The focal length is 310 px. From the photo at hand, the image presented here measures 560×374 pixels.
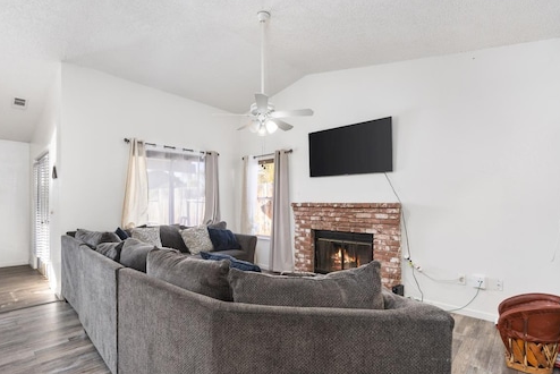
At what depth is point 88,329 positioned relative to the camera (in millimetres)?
2387

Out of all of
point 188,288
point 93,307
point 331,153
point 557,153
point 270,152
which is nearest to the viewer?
point 188,288

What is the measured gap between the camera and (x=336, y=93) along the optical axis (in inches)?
184

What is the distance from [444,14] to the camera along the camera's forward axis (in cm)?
302

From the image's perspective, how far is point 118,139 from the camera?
13.8 ft

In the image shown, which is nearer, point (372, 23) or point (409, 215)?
point (372, 23)

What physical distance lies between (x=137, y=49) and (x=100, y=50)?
0.43 m

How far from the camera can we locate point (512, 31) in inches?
125

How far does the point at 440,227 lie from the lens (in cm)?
372

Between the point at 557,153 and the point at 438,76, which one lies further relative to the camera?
the point at 438,76

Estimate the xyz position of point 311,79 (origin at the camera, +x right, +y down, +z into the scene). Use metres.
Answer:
(0.46, -1.68, 5.01)

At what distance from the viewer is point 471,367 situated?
7.83 feet

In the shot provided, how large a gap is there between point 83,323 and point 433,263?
377 centimetres

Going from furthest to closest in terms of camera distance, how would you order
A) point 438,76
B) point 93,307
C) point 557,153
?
point 438,76 > point 557,153 > point 93,307

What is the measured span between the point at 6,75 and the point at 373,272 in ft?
16.4

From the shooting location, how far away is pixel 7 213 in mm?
5164

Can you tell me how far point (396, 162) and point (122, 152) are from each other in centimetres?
373

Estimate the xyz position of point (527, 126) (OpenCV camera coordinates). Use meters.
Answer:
(2.39, -0.58, 3.31)

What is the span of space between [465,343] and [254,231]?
11.8 feet

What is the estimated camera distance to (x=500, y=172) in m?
3.41

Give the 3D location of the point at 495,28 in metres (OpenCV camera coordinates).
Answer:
(1.98, -1.46, 3.17)

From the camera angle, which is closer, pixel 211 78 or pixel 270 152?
pixel 211 78

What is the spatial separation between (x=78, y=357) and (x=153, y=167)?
9.99 ft
